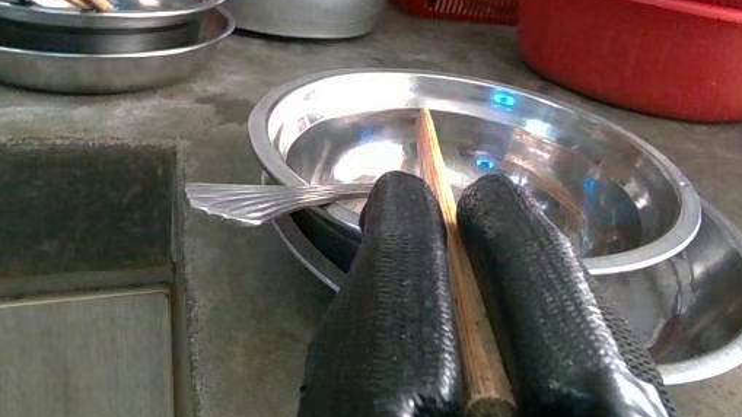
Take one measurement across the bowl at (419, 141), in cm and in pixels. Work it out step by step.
Real size: about 15.5 cm
Edges: (264, 97), (698, 221)
Apparent size = sqrt((698 - 264)^2 + (221 - 97)^2) = 451 px
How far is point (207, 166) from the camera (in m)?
0.271
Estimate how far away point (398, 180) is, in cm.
9.7
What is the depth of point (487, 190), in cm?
8.9
